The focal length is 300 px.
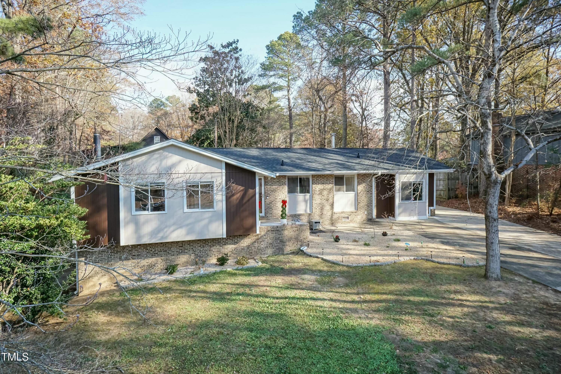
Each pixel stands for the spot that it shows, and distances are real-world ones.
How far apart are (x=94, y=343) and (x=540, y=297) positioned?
10.1 m

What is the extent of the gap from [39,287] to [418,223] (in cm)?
1501

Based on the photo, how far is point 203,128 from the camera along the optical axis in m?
25.0

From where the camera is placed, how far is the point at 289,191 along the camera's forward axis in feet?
47.5

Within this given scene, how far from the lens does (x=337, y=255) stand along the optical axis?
10.6m

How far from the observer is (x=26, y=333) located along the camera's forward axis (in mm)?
6297

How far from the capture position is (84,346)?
19.2 ft

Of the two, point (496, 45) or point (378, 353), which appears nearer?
point (378, 353)

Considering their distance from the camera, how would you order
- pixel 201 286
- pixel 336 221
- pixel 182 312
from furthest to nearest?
pixel 336 221 > pixel 201 286 > pixel 182 312

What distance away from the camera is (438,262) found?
31.7ft

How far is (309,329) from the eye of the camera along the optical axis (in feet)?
20.3

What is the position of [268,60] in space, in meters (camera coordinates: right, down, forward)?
(-1.16, -11.94, 28.28)

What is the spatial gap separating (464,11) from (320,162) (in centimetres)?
1117

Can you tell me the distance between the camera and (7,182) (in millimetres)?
3346

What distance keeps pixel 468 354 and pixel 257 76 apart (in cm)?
2603

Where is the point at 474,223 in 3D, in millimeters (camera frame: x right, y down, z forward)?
(9924, 1849, 15289)

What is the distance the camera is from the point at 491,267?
8125mm

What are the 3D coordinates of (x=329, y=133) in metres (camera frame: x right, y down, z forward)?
(5.10, -5.59, 31.11)

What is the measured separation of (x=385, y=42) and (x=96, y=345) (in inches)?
477

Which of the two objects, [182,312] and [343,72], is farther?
[343,72]

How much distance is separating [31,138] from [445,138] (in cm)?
2828

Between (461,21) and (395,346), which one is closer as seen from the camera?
(395,346)

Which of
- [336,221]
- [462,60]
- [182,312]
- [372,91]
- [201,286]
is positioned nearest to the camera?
[182,312]
